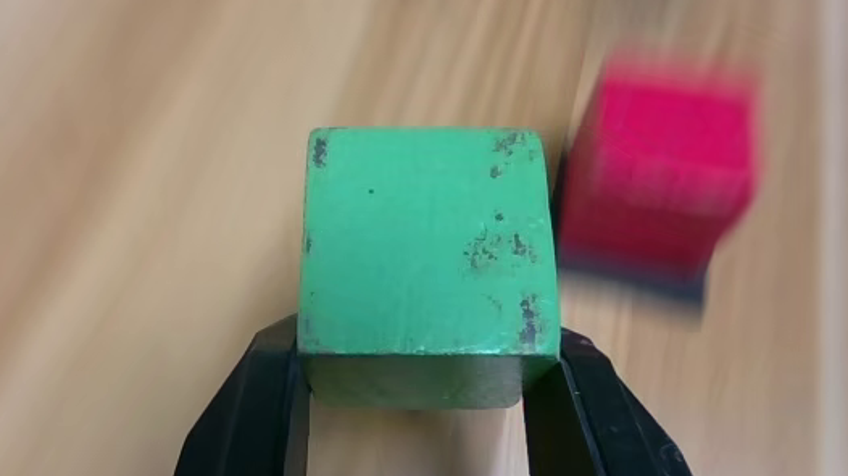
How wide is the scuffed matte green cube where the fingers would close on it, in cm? About 3.8 cm.
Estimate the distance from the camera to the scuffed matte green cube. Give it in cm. About 9.5 cm.
